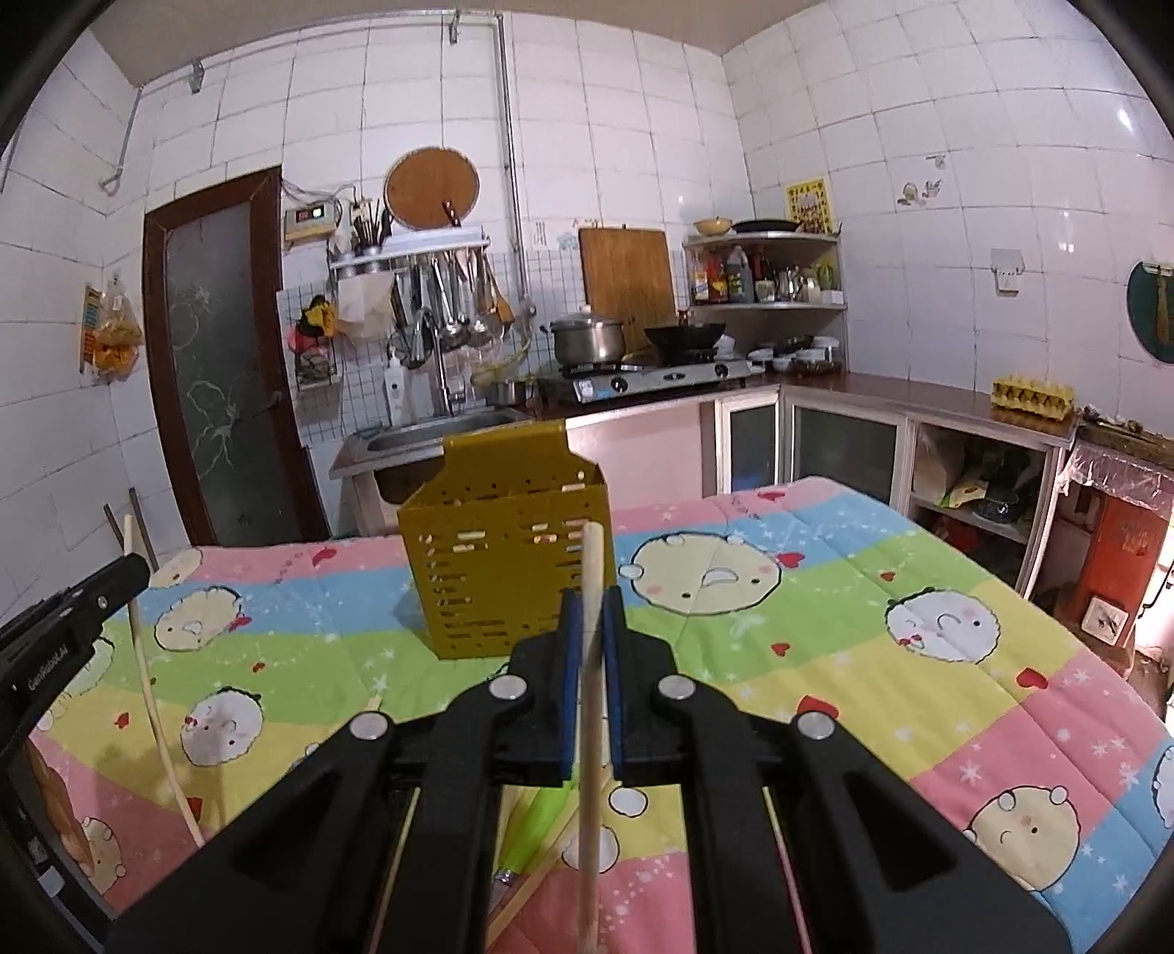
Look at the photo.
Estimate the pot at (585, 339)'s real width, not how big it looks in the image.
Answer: About 0.8 feet.
